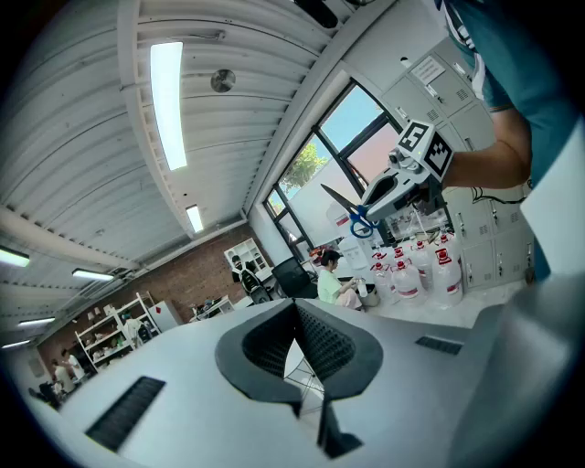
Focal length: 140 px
Estimate depth: pixel (220, 299). (in m) No need to be exact. Just the number. 3.8
Compare the depth of pixel (201, 200) and pixel (386, 181); which is closer to the camera? pixel (386, 181)
Please estimate how far pixel (239, 144) lies from pixel (237, 156). (in m) No need to be exact. Just the number. 0.3
Give me the range from the camera to pixel (239, 144). (in m) No need to be exact. Just the number. 2.1
What's the z-distance of pixel (243, 113) from the camera (m)? No need to be exact. Just the number. 1.6
Given 10m, is pixel (283, 257) nearer the camera than that? yep
What is the depth value of pixel (237, 156) (m)? No need to be exact. Just the number. 2.4
